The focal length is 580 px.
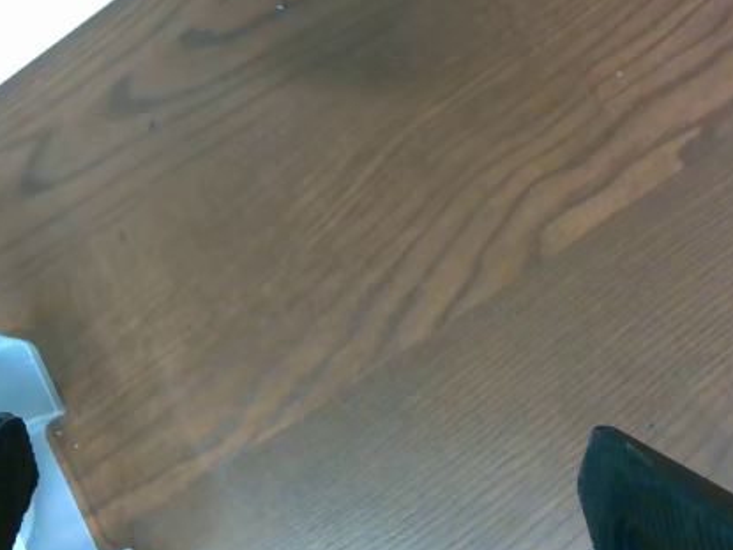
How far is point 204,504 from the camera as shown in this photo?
0.369 meters

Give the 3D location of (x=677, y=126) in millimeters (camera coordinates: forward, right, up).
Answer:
(376, 191, 93)

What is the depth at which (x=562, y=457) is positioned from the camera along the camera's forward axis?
35.5cm

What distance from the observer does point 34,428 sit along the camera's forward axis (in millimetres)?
371

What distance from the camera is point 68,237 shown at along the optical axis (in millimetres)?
404

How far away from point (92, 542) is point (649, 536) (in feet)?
1.293

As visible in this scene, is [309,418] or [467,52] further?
[467,52]

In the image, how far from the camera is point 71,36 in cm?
42.7

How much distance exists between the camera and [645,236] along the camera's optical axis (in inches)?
14.50

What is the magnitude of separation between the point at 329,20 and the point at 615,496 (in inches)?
15.37

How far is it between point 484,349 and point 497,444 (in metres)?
0.057

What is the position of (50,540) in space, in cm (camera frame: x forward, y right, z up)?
(37.2, -21.6, -18.2)

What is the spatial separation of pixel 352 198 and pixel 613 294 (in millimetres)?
172

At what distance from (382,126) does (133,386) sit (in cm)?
24.9

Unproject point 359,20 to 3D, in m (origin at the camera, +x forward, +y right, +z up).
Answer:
(0.406, -0.006, 0.182)

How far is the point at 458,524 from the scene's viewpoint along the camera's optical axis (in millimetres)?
355

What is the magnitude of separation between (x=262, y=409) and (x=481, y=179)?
207 millimetres

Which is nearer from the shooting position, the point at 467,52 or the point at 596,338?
the point at 596,338

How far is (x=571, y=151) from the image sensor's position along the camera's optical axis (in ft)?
1.245

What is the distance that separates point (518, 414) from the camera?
361 millimetres
